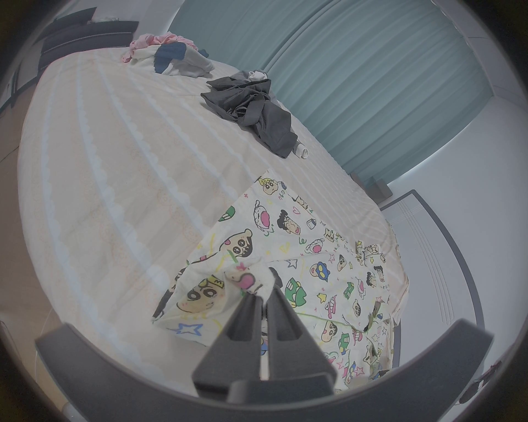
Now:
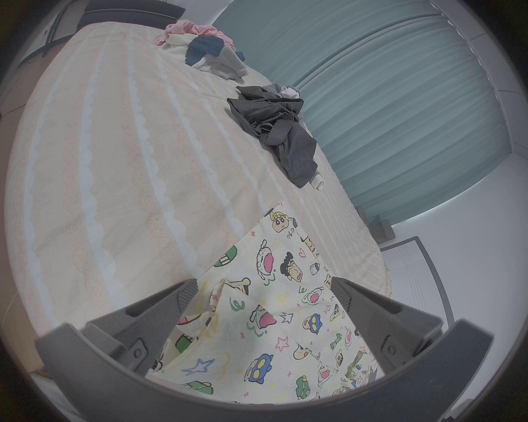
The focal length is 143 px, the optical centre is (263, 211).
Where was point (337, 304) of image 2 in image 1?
[341, 255]
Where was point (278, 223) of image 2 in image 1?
[268, 187]
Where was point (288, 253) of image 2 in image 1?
[282, 210]
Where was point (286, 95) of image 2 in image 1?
[254, 78]
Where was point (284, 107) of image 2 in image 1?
[254, 90]
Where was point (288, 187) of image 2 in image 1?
[272, 158]
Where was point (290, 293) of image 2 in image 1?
[291, 243]
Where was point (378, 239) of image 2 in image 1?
[376, 199]
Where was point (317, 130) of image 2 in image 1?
[296, 104]
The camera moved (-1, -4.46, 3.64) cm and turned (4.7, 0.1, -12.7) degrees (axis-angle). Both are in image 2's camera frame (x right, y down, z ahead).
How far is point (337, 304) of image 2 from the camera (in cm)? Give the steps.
In image 1: (341, 255)
Lens distortion: too large to triangulate
Estimated depth: about 28.3 cm
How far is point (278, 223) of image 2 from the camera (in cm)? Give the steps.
In image 1: (268, 187)
Lens distortion: small
With the camera's turn undone = (268, 187) rotated by (-4.7, -0.1, 12.7) degrees = (272, 200)
Shift in y = 200 - 223 = -23 px
Pixels from centre = 200 - 211 = -11 px
Depth = (focal length * move down - pixels from centre * move ahead) / shift = (143 * (-4.46) - (-11) * 3.64) / (-23) = (-637.78 - (-40.04)) / (-23) = -597.74 / (-23) = 26.0 cm
